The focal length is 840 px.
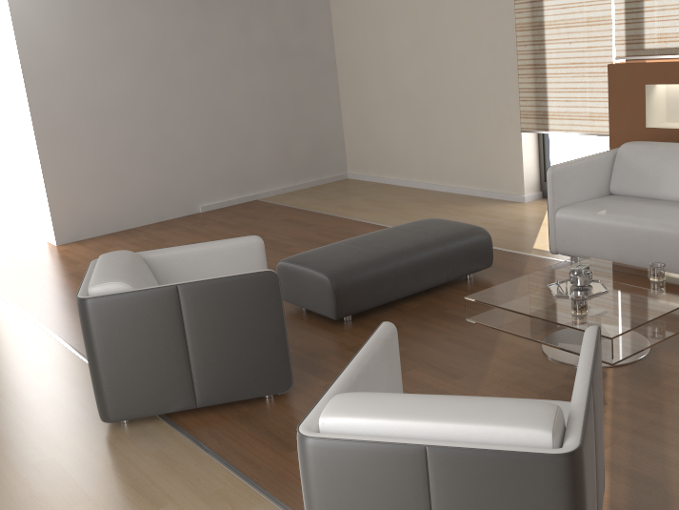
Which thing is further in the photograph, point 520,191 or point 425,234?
point 520,191

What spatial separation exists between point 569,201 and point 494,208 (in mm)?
1795

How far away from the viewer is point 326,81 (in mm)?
9351

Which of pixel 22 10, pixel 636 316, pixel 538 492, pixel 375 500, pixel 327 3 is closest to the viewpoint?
pixel 538 492

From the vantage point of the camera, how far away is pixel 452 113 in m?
8.06

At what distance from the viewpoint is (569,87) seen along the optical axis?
22.5ft

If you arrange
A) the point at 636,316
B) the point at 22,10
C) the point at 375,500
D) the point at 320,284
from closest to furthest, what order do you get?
the point at 375,500 < the point at 636,316 < the point at 320,284 < the point at 22,10

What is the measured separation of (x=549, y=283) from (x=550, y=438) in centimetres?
239

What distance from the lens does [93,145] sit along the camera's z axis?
313 inches

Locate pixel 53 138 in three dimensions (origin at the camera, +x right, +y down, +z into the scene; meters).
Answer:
(-2.62, -1.06, 7.73)

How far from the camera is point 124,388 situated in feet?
12.7

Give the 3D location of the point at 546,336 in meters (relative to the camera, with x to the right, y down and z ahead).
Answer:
(0.96, 0.37, 3.91)

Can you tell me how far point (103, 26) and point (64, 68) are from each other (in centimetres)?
55

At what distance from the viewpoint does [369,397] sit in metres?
2.33

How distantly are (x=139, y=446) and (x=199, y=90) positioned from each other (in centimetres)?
539

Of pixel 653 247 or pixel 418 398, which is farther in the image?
pixel 653 247

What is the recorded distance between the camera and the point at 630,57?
631 centimetres

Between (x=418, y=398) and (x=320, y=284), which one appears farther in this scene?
(x=320, y=284)

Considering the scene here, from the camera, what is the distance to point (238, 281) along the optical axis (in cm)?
384

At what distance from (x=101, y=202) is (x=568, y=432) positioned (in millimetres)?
6669

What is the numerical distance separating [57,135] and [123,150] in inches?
25.1

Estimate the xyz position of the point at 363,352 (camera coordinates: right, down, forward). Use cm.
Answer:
(8, 32, 278)

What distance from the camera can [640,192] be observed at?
5674 millimetres
